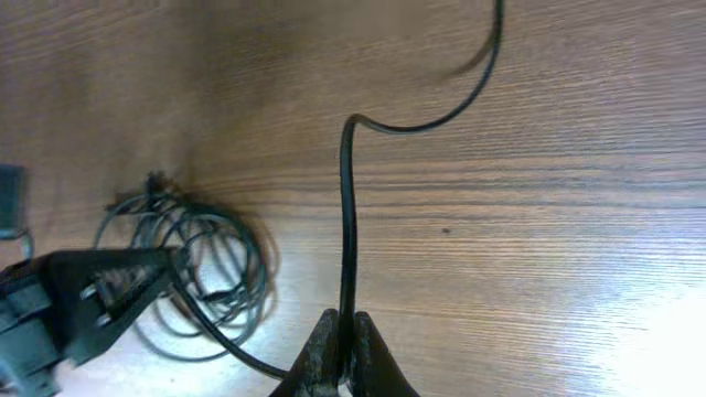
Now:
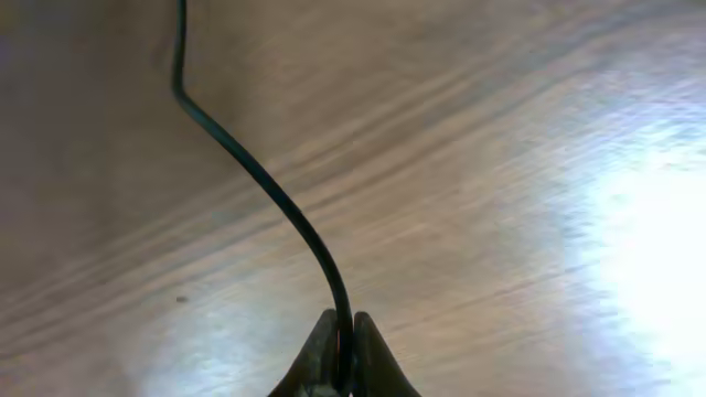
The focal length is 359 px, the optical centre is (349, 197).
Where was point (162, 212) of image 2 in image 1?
[488, 156]
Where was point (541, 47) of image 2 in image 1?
out of view
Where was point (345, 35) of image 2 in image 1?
out of view
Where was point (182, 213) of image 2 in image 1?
[506, 164]
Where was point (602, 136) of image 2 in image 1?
out of view
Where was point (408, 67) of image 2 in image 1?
out of view
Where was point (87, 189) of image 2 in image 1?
[433, 114]
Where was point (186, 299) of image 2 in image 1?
[455, 231]
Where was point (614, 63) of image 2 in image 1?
out of view
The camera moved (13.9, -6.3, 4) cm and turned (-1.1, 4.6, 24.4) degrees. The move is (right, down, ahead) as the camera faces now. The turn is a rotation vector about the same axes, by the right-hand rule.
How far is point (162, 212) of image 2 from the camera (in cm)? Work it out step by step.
Match in image 1: (488, 156)
Lens distortion: small
Without the rotation = (488, 156) rotated by (1.1, -4.6, -24.4) degrees = (427, 104)
Shift in x = 427 - 162 = 265 px
Pixels from centre = 427 - 349 = 78 px
Depth = (focal length × move right - pixels from centre × move ahead) / shift = (359 × 13.9 - 78 × 4) / 265 = (4990.1 - 312) / 265 = 4678.1 / 265 = 17.7 cm
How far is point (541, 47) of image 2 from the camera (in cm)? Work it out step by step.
Match in image 1: out of view, so can't triangulate
Depth ≈ 12.4 cm
